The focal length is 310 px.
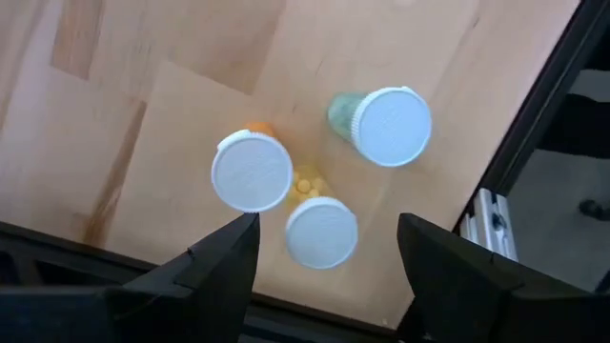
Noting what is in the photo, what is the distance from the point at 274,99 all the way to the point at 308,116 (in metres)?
0.02

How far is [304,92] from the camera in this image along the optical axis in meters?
0.16

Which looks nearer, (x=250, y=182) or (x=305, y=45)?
(x=250, y=182)

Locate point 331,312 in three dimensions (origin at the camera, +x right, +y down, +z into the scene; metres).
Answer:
(0.016, 0.094, 0.207)

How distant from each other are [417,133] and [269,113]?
0.08 m

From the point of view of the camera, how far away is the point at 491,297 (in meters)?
0.06

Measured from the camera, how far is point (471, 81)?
0.17 metres

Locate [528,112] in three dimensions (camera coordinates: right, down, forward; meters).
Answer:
(0.133, -0.037, 0.184)

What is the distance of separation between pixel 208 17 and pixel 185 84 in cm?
3.4

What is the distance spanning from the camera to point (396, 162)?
0.11 metres

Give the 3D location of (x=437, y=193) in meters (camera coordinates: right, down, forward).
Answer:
(0.082, 0.012, 0.193)

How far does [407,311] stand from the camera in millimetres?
215

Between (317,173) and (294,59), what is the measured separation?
2.46 inches

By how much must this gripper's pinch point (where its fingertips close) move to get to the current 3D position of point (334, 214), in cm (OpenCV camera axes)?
(0.1, -0.3, 1.3)

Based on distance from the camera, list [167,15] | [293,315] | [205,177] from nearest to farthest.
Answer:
[167,15], [205,177], [293,315]

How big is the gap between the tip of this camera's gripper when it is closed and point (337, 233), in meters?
0.02

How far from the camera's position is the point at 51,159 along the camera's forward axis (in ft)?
0.51

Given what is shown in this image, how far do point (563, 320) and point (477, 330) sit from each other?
0.02m

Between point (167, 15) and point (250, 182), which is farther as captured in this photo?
point (167, 15)

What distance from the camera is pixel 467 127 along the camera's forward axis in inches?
7.15

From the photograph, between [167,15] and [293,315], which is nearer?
[167,15]

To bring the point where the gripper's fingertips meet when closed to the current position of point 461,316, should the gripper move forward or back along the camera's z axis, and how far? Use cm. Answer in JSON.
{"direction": "back", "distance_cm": 3.9}

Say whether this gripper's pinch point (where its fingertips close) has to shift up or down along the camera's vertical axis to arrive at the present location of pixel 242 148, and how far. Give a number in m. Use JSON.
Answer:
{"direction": "up", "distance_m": 0.028}

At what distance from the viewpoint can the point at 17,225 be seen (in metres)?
0.16

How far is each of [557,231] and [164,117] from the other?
10.57 inches

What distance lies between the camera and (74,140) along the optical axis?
0.510 feet

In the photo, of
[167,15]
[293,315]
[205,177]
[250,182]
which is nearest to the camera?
[250,182]
